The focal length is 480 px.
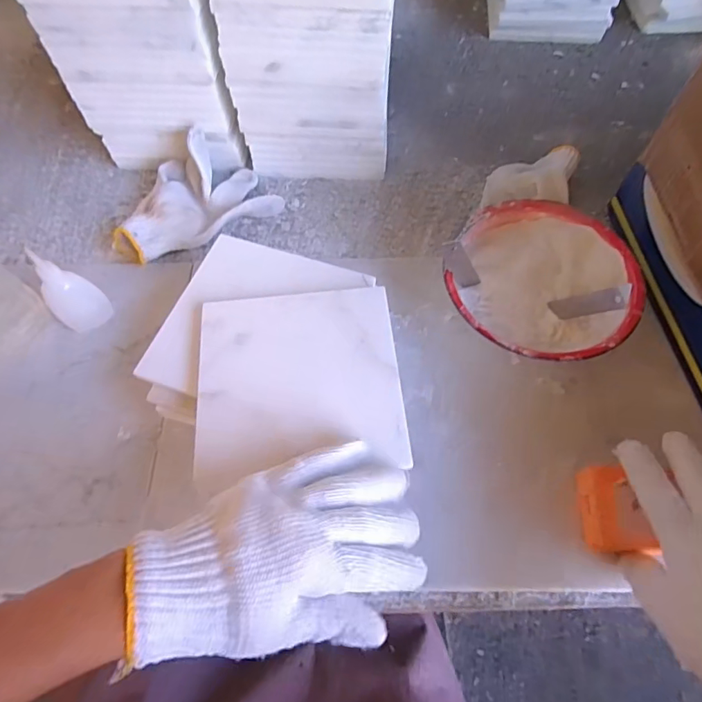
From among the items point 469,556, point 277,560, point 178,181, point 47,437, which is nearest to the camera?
point 277,560

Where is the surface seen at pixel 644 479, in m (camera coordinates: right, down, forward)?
(0.207, 0.090, 0.337)

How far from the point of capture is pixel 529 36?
2.194 ft

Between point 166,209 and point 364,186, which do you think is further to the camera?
point 364,186

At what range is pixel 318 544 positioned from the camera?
25.7 centimetres

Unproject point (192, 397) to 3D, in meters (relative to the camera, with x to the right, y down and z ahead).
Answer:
(-0.120, 0.035, 0.361)

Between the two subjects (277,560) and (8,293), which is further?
(8,293)

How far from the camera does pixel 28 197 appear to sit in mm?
548

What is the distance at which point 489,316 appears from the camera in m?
0.41

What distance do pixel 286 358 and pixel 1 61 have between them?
2.120 feet

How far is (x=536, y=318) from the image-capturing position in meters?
0.42

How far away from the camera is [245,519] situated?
0.26 metres

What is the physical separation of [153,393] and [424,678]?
34.8 centimetres

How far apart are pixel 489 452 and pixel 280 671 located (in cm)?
27.0

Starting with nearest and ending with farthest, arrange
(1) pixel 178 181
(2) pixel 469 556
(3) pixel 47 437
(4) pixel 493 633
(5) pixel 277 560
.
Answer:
(5) pixel 277 560 → (2) pixel 469 556 → (3) pixel 47 437 → (1) pixel 178 181 → (4) pixel 493 633

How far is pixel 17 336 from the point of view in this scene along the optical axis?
428 millimetres

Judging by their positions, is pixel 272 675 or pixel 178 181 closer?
pixel 272 675

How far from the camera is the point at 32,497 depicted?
383mm

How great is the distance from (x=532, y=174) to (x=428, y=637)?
46.9 centimetres

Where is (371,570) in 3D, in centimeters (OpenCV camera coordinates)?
(1.1, 12.1, 26.4)

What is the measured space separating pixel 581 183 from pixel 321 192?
0.976 feet

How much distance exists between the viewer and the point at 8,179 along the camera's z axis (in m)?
0.56

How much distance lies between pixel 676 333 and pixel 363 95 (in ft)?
1.19
